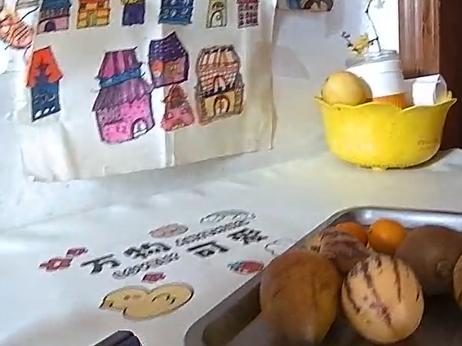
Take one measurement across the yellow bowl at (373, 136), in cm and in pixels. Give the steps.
Actual size ~ 16.3 cm
Edges: (325, 133), (442, 132)
Apparent size = sqrt((442 - 325)**2 + (133 - 132)**2) = 117 px
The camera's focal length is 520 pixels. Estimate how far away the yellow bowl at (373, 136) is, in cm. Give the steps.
Distance = focal length * actual size / apparent size = 520 * 16.3 / 117 = 72.4 cm
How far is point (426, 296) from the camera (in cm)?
36.0
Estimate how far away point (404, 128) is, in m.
0.677
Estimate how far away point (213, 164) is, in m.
0.691
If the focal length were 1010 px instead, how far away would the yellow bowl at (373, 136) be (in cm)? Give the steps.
Distance = focal length * actual size / apparent size = 1010 * 16.3 / 117 = 140.7 cm
